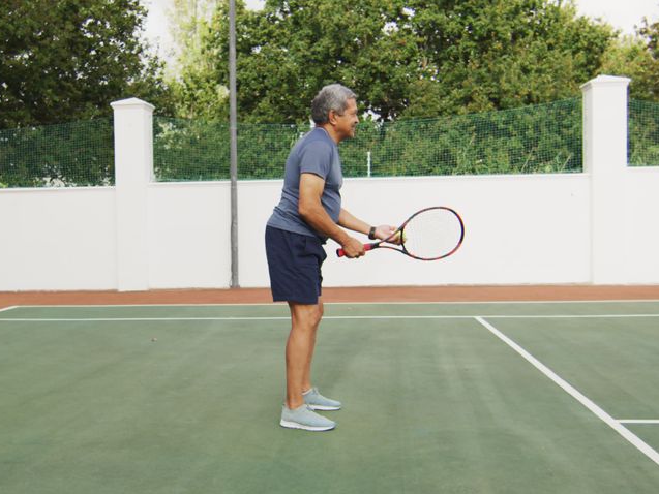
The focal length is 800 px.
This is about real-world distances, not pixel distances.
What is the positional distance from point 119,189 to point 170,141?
108cm

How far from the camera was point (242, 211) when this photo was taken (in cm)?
1165

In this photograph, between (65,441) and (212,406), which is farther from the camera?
(212,406)

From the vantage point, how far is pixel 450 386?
16.3ft

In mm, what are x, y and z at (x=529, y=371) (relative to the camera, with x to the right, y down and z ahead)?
(1312, 825, 5422)

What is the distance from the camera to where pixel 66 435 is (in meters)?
3.79

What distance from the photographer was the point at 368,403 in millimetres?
4515

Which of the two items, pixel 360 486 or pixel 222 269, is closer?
pixel 360 486

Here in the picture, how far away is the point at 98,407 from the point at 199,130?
8.01 metres

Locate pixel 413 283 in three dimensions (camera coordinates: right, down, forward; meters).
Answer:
(1.20, 0.53, 11.67)

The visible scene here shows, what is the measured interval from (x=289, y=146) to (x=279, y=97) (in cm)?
1189

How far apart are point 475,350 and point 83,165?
24.7ft

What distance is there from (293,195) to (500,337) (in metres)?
3.49

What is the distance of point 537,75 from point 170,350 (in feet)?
62.9

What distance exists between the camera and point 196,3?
3461 cm

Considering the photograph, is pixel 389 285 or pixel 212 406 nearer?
pixel 212 406

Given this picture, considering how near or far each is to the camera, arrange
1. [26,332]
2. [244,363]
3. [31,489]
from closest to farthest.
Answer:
1. [31,489]
2. [244,363]
3. [26,332]

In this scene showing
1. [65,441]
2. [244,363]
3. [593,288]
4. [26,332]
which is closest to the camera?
[65,441]

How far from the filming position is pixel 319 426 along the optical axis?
3.91 m

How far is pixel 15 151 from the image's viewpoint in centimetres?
1173

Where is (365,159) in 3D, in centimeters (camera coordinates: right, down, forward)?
(52, -128, 1169)

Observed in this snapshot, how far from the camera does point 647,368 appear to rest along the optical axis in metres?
5.55

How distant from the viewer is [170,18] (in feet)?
115
